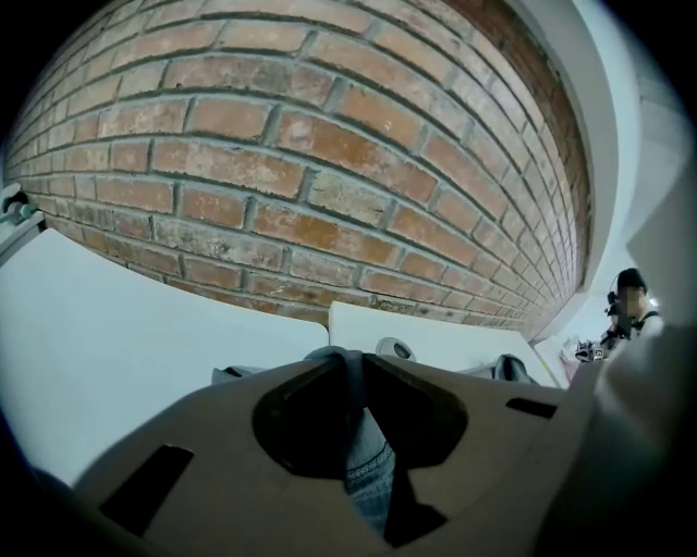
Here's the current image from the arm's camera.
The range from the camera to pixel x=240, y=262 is twenty-three centimetres.
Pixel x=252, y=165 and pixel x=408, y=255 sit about twenty-seven centimetres from each other.
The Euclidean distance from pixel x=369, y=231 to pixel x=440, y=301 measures twenty-eight centimetres.
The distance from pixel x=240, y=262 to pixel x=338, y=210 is seventeen centimetres.
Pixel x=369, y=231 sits twenty-four centimetres from the camera.
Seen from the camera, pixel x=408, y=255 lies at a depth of twenty-eight centimetres.
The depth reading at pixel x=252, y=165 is sixteen centimetres.
